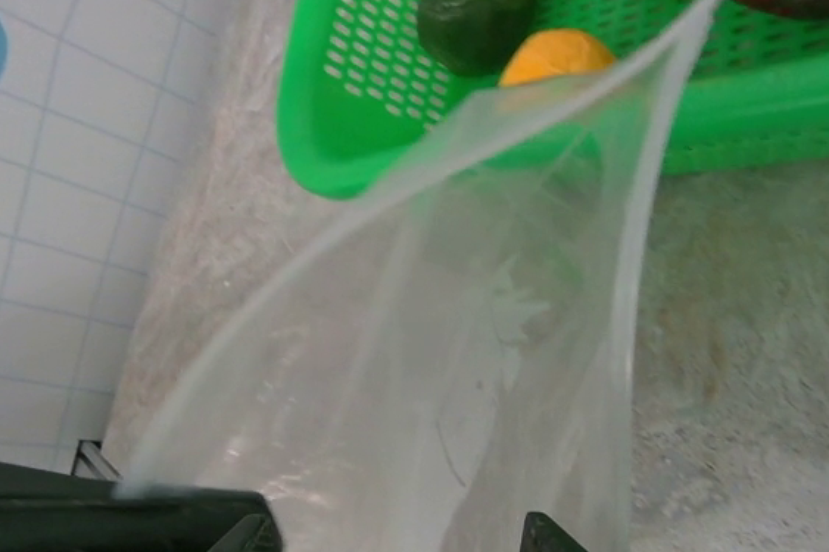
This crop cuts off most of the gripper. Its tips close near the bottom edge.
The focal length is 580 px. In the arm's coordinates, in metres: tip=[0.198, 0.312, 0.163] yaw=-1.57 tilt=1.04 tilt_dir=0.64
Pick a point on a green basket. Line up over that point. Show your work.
Green basket: at (764, 102)
Going straight down, the gripper lands at: (711, 530)
Gap right in the image: about 0.056 m
Gap up in the image: about 0.086 m
Image right, in the arm's axes = (cos(yaw), sin(yaw)) = (cos(-1.57), sin(-1.57)) = (0.001, -1.000)
Image up, in the arm's axes = (-sin(yaw), cos(yaw)) = (1.000, 0.001)
Move = gap right * image right + gap up * image up = 0.056 * (0.001, -1.000) + 0.086 * (1.000, 0.001) = (0.086, -0.056) m
New position = tip + move = (0.198, 0.312) + (0.086, -0.056) = (0.284, 0.256) m
Distance to move = sqrt(0.086^2 + (-0.056)^2) = 0.103 m
Lined up before moving (within 0.02 m)? 0.103 >= 0.02, so no
